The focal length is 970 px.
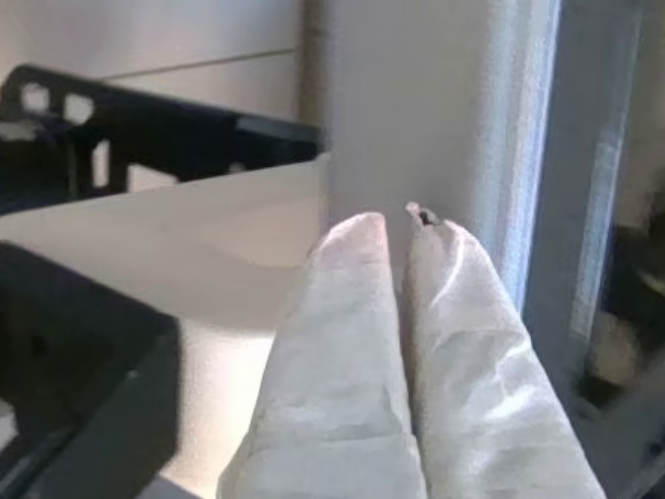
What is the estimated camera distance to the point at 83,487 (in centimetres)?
25.7

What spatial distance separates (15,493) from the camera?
9.49 inches

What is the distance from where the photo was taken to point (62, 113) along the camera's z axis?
0.600 m

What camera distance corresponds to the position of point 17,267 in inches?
11.46

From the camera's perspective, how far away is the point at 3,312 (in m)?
0.291
